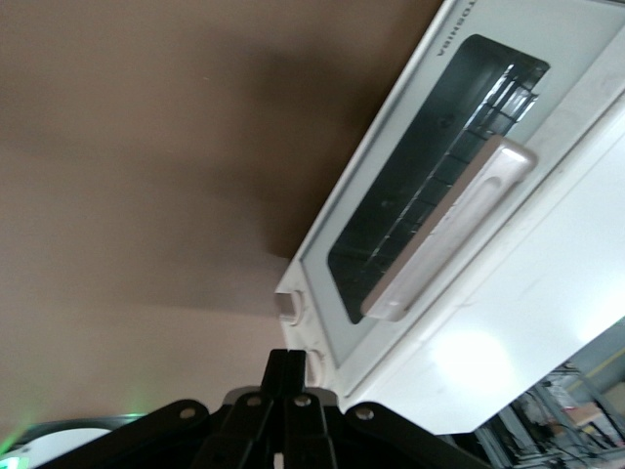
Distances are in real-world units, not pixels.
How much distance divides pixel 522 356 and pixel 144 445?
0.313 metres

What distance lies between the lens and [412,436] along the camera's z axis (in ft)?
0.302

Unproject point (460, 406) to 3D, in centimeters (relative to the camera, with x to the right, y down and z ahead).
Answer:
(13.4, 16.1, 35.0)

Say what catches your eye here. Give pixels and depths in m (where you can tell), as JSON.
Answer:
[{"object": "two-knob strip", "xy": [292, 305], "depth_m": 0.386}, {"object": "oven door", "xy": [430, 195]}]

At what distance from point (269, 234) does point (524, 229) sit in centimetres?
27.6

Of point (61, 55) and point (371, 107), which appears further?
point (371, 107)

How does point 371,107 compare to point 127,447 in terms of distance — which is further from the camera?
point 371,107

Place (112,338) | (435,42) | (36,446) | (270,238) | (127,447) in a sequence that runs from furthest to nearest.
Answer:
(36,446) → (112,338) → (270,238) → (435,42) → (127,447)

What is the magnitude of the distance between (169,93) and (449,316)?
0.266 meters

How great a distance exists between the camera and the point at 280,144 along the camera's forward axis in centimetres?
35.4

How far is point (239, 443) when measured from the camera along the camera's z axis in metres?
0.082

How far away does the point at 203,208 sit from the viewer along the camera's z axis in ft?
1.230

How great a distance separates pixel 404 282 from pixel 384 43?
21.4 centimetres

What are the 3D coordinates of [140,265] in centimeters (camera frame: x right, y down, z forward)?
(-18.7, 3.2, 39.8)

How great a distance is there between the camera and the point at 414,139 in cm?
30.4

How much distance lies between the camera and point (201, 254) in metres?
0.413

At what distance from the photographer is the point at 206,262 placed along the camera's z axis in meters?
0.421

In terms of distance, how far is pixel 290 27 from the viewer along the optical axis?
0.292 metres
